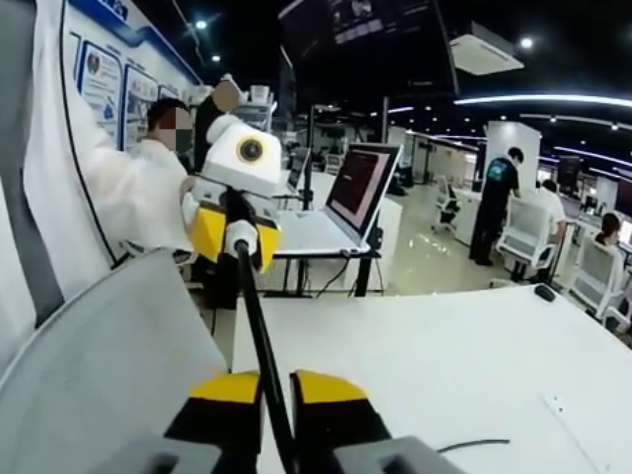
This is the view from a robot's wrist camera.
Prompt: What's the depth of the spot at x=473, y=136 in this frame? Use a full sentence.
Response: The spot at x=473, y=136 sits 502.4 cm from the camera.

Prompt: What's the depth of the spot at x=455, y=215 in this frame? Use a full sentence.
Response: The spot at x=455, y=215 sits 407.4 cm from the camera.

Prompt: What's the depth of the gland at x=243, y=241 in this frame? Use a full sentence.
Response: The gland at x=243, y=241 sits 17.8 cm from the camera.

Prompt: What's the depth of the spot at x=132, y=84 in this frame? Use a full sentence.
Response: The spot at x=132, y=84 sits 200.5 cm from the camera.

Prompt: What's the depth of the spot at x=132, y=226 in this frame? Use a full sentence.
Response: The spot at x=132, y=226 sits 30.9 cm from the camera.

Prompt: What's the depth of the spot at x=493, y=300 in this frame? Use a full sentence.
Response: The spot at x=493, y=300 sits 76.6 cm from the camera.

